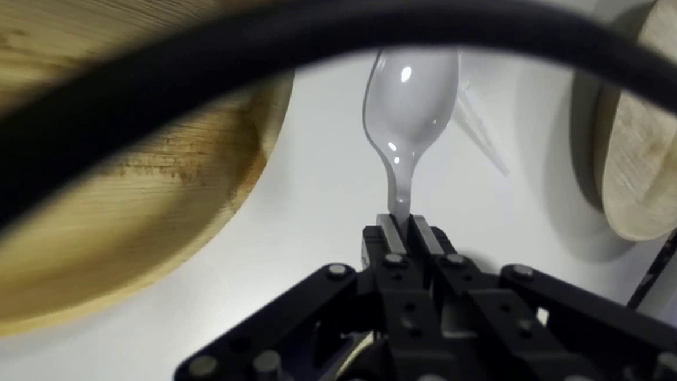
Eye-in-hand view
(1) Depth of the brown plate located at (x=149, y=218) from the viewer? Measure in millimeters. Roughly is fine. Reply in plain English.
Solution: The picture puts the brown plate located at (x=149, y=218) at a depth of 192 mm.
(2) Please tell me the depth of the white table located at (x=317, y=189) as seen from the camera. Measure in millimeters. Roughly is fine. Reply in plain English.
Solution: The camera sees the white table located at (x=317, y=189) at a depth of 244 mm.
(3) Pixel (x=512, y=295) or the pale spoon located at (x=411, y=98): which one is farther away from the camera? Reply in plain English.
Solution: For pixel (x=512, y=295) versus the pale spoon located at (x=411, y=98), the deeper object is the pale spoon located at (x=411, y=98).
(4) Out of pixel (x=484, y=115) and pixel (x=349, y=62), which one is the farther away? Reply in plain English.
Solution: As for pixel (x=484, y=115) and pixel (x=349, y=62), the farther away is pixel (x=484, y=115).
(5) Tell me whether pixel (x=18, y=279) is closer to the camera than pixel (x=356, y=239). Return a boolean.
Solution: True
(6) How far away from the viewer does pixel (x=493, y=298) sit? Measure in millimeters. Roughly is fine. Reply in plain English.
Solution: The camera sees pixel (x=493, y=298) at a depth of 101 mm.
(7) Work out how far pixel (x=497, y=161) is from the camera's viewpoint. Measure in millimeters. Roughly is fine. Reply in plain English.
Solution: Seen from the camera, pixel (x=497, y=161) lies at a depth of 319 mm.
